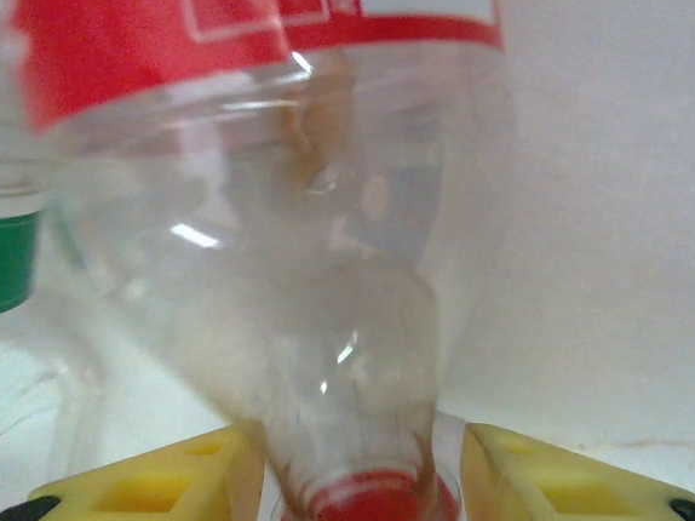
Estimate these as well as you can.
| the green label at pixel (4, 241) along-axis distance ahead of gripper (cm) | 0.8 |
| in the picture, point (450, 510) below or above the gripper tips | below |
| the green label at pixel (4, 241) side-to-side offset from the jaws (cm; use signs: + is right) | -6.4 |
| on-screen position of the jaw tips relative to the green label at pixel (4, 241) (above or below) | below |
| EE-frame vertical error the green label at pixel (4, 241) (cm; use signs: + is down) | -4.1 |
